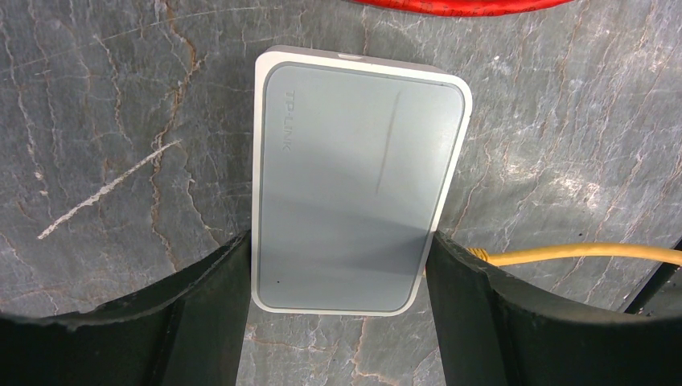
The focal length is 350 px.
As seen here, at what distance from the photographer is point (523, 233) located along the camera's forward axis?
0.613 feet

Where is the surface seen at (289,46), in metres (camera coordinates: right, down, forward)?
(-0.019, -0.050, 0.117)

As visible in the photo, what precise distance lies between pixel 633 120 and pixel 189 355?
20.7 cm

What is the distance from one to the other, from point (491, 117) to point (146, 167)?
0.141 m

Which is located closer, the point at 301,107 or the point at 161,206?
the point at 301,107

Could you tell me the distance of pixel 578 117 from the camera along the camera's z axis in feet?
0.520

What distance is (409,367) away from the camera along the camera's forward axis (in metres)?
0.224

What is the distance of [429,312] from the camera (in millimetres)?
202

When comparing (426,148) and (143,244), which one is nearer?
(426,148)

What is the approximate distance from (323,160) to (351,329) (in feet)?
0.387

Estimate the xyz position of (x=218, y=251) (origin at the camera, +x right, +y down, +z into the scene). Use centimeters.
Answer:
(-4.3, 1.9, 11.7)

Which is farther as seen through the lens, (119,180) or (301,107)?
(119,180)

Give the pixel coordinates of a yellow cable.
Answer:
(578,254)

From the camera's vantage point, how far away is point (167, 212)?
0.460 ft

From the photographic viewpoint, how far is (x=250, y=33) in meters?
0.116

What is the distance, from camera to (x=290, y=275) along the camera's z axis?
0.137m

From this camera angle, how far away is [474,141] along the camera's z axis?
0.504 feet

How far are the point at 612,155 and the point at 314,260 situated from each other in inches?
6.21
